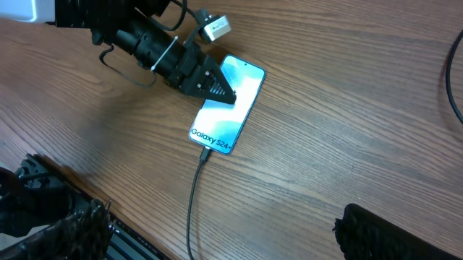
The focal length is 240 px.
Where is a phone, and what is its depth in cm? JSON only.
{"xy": [221, 118], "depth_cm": 40.1}
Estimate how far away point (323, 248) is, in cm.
33.2
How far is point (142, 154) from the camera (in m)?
0.44
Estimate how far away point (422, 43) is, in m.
0.35
